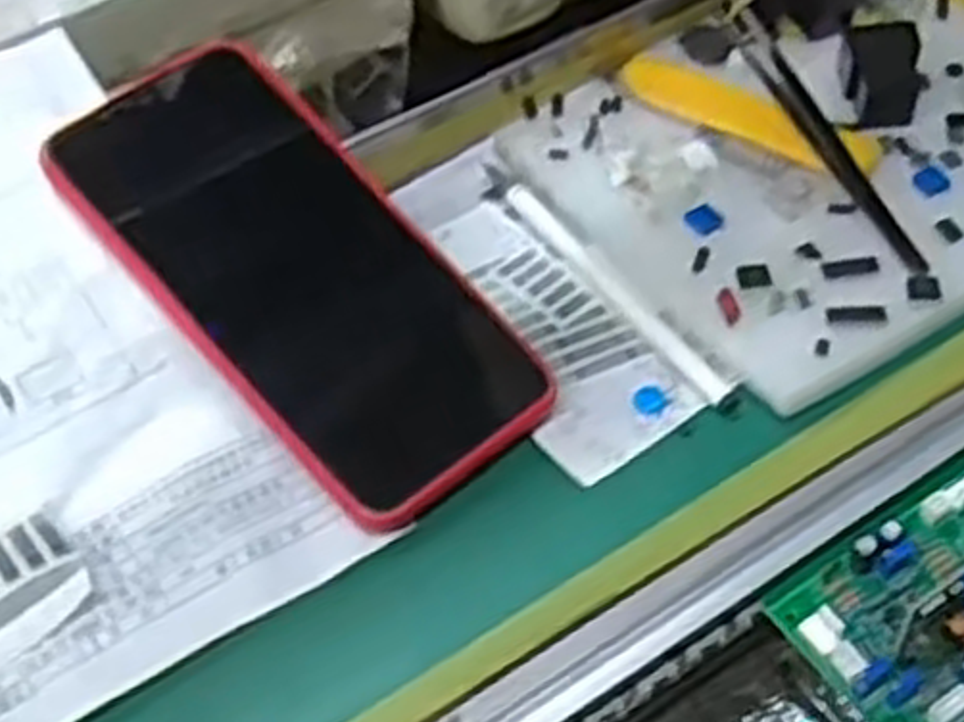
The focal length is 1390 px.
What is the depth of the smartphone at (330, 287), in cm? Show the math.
Edges: (124, 90), (477, 473)
Real span parallel to the image plane ≈ 16.0 cm
Span in pixels = √((477 − 124)² + (473 − 90)²) = 521 px
Depth = focal length × real span / span in pixels = 1390 × 16.0 / 521 = 42.7 cm
